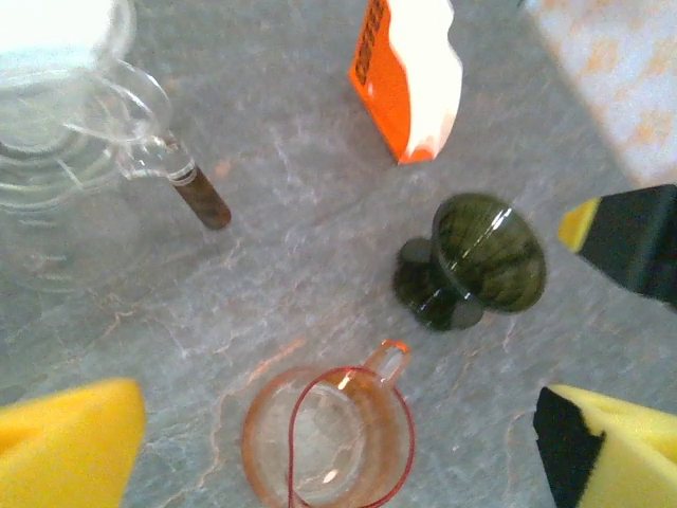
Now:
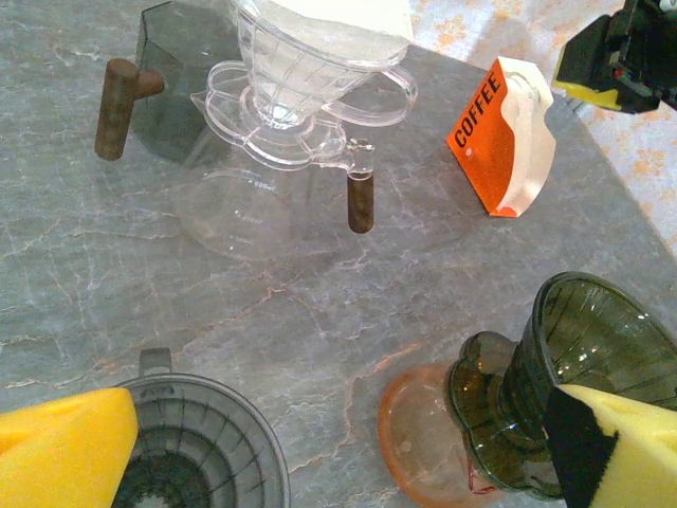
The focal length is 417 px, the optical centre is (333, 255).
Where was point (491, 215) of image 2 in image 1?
[400, 163]
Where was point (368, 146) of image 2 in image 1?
[174, 145]
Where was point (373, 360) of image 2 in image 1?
[247, 370]
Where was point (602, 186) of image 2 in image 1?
[545, 95]
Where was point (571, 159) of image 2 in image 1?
[510, 67]
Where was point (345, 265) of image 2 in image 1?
[212, 263]
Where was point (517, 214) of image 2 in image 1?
[433, 155]
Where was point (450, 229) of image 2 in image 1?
[348, 190]
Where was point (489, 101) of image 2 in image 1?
[377, 26]
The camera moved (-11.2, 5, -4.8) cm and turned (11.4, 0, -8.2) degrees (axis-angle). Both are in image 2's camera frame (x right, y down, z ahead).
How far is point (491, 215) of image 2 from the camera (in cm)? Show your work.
In image 1: (400, 163)
Lens distortion: small
Corrected for the turn = (400, 163) rotated by (-11.4, 0, 8.2) degrees = (405, 257)
Parallax in x = 405 - 491 = -86 px
Pixels from centre = 405 - 333 = 72 px
Depth = (focal length * move right - pixels from centre * move ahead) / parallax = (417 * (-11.2) - 72 * (-4.8)) / (-86) = (-4670.4 - (-345.6)) / (-86) = -4324.8 / (-86) = 50.3 cm
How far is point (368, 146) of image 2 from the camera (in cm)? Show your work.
In image 1: (174, 145)
Lens distortion: small
Corrected for the turn = (174, 145) rotated by (-11.4, 0, 8.2) degrees = (191, 210)
Parallax in x = 191 - 368 = -177 px
Pixels from centre = 191 - 333 = -142 px
Depth = (focal length * move right - pixels from centre * move ahead) / parallax = (417 * (-11.2) - (-142) * (-4.8)) / (-177) = (-4670.4 - 681.6) / (-177) = -5352 / (-177) = 30.2 cm
